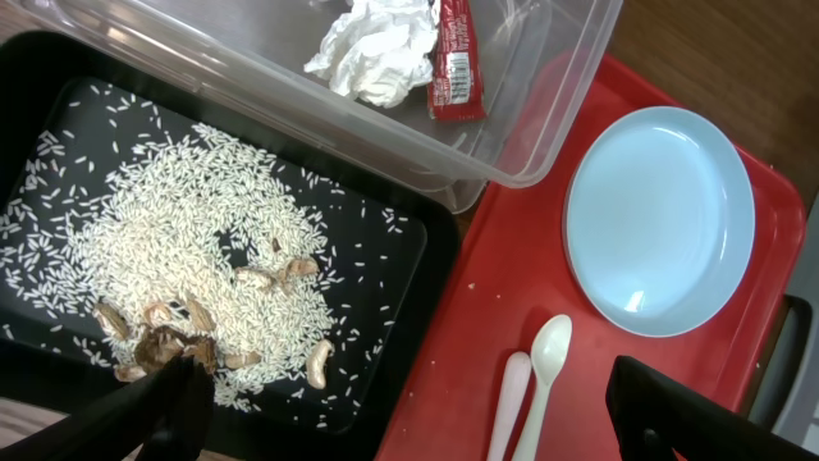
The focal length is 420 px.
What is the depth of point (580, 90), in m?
0.218
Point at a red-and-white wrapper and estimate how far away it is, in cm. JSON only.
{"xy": [456, 87], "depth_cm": 28.0}
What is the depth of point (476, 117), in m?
0.295
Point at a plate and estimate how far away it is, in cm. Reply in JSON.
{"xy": [660, 223], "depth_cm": 35.4}
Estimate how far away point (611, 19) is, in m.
0.220
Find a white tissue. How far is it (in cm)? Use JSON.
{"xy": [371, 59], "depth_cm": 26.0}
